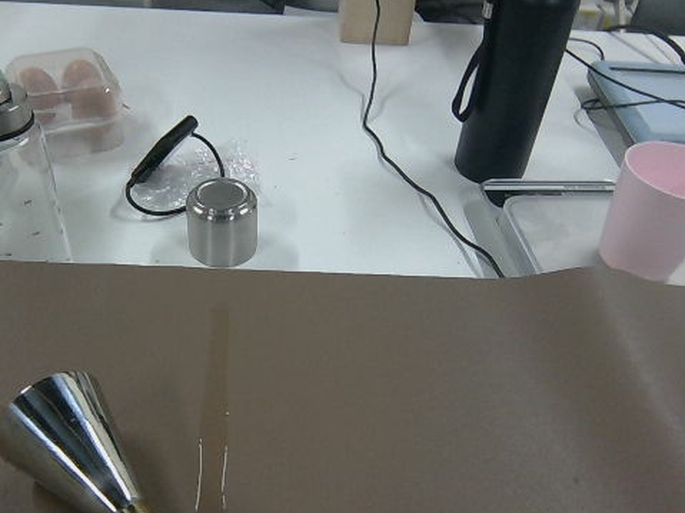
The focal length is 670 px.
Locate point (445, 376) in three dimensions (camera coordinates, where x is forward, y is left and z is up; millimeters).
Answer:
(334, -51, -60)

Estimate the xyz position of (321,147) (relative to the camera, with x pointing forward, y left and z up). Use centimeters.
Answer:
(69.9, 2.3, 11.3)

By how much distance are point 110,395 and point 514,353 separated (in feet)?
0.668

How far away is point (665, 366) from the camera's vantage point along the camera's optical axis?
35.3 cm

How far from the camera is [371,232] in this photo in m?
0.593

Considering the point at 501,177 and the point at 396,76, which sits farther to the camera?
the point at 396,76

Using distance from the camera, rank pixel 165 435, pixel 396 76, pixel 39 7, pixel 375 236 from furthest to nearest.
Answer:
pixel 39 7, pixel 396 76, pixel 375 236, pixel 165 435

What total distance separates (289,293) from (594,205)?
0.335 meters

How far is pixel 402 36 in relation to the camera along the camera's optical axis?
920 millimetres

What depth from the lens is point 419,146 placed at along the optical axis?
72.0 centimetres

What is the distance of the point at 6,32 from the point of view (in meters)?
0.856

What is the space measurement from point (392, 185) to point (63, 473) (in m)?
0.468

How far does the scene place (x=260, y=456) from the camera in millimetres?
287

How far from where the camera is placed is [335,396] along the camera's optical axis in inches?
12.47

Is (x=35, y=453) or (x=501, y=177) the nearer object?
(x=35, y=453)

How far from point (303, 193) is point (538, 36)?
240 millimetres

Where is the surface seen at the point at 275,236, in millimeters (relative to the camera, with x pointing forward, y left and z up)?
(575, 58, 17)

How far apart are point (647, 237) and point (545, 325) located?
160 mm

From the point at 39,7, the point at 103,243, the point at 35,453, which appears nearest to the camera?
the point at 35,453

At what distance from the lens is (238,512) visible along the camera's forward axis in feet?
0.870

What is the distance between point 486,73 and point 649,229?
8.48 inches

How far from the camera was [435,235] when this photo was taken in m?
0.600

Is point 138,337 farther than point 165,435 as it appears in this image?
Yes
